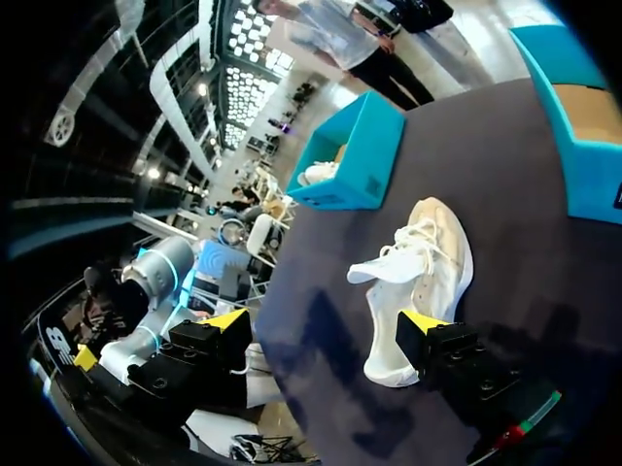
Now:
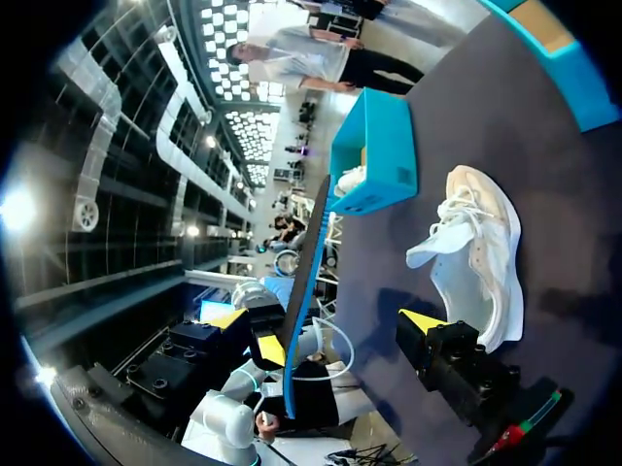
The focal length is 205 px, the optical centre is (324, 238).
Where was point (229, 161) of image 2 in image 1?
[212, 115]
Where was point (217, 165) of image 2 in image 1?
[198, 114]
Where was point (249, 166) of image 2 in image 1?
[228, 125]
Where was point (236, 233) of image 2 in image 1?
[193, 187]
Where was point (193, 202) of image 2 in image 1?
[163, 144]
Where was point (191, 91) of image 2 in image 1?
[207, 34]
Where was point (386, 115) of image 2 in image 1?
[379, 123]
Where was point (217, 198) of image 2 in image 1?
[186, 147]
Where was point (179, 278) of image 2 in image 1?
[126, 217]
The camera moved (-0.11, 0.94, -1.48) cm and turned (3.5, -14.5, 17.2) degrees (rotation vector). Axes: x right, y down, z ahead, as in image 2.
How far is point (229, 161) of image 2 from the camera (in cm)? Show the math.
In image 1: (212, 115)
Lens distortion: too large to triangulate
Depth by eye: about 725.3 cm
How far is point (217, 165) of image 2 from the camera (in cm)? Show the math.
In image 1: (198, 114)
Lens distortion: too large to triangulate
Depth by eye: about 704.6 cm
